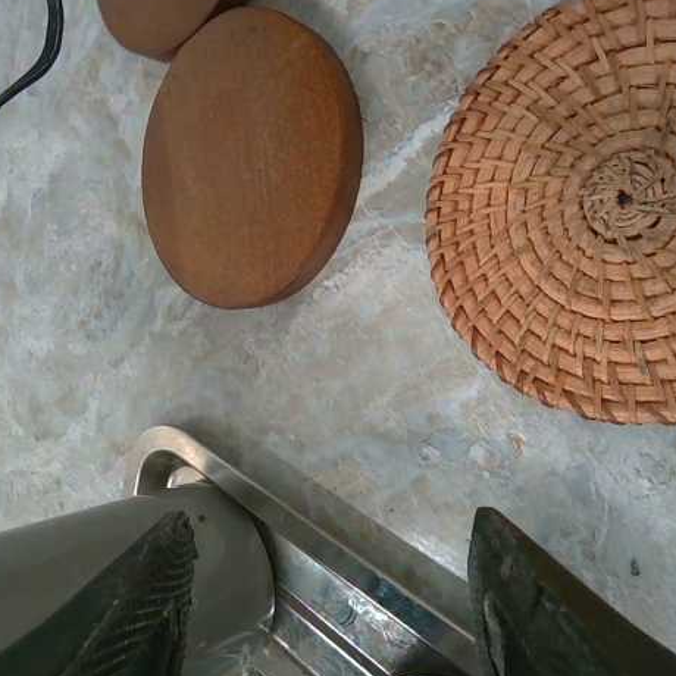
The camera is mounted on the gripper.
Query: In photo terms, if a rope tied to the wicker coaster @ <604, 210> is pulled leftwards, does the wicker coaster @ <604, 210> move toward the centre or away from the centre?
A. away from the centre B. toward the centre
Result: B
Query: Once the photo is flipped left to right, which side of the frame holds the wicker coaster @ <604, 210>, left or right?
A. left B. right
Result: A
